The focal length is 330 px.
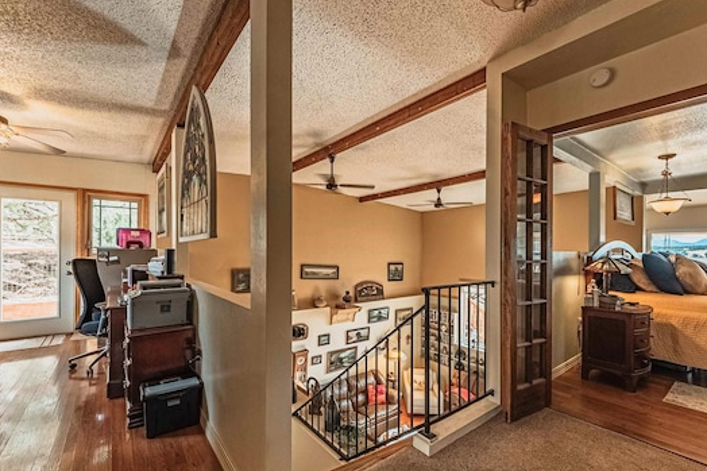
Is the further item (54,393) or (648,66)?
(54,393)

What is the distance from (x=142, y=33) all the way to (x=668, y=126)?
15.3 ft

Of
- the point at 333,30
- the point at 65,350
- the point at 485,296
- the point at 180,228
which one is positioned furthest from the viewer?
the point at 65,350

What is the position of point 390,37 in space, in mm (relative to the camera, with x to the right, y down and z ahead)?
(231, -1245, 2143)

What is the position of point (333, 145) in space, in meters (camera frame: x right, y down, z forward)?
(-0.26, -1.15, 4.28)

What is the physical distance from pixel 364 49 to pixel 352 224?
5906 millimetres

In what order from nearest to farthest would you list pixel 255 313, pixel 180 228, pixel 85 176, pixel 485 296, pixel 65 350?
pixel 255 313
pixel 485 296
pixel 180 228
pixel 65 350
pixel 85 176

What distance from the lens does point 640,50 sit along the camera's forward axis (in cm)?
215

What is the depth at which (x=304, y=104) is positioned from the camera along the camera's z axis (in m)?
3.09

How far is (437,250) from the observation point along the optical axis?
914 centimetres

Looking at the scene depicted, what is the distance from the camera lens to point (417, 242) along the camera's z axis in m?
9.56

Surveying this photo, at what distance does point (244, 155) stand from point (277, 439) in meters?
4.07

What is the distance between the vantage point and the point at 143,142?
4289 millimetres

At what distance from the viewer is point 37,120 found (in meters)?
3.53

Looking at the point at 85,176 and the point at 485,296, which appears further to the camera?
the point at 85,176

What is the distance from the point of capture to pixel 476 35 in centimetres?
217

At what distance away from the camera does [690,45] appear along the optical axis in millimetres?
1966

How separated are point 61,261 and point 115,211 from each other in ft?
3.27

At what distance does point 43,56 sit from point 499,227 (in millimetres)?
3470

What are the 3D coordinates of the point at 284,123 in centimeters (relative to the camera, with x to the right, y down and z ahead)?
(-30, -48, 144)

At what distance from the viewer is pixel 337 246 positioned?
7780 millimetres

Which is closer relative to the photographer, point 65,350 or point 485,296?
point 485,296

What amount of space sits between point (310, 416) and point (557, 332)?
3.94m
